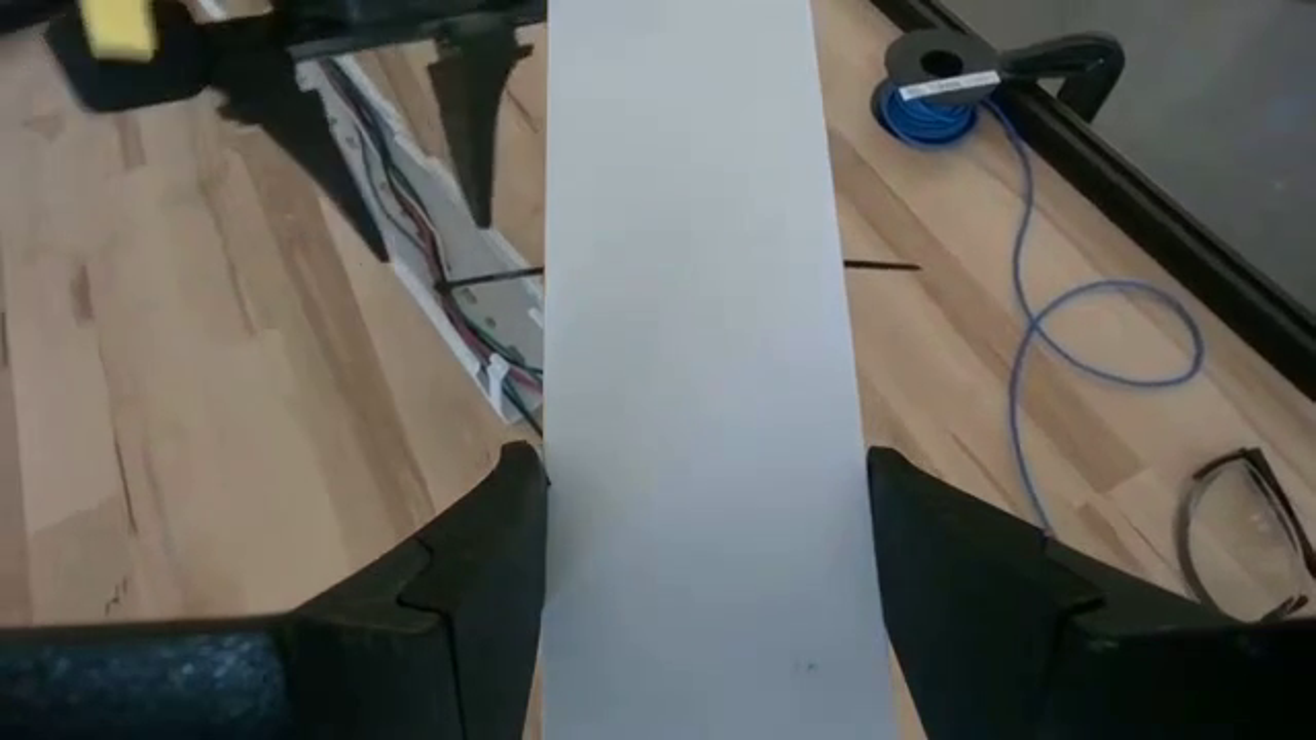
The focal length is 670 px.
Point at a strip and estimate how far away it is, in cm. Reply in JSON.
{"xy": [714, 636], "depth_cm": 10.2}
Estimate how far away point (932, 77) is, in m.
0.394
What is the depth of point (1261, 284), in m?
0.339
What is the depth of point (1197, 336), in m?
0.345
